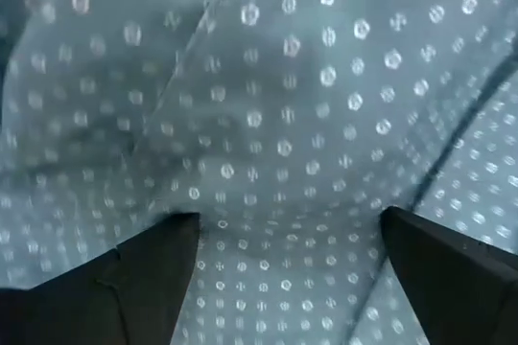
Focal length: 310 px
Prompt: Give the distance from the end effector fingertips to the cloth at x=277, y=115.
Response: 41 mm

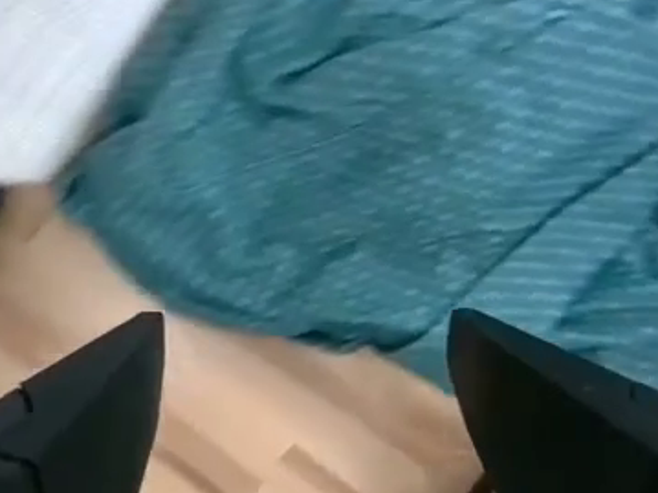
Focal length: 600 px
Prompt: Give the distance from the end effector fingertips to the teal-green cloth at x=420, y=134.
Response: 206 mm

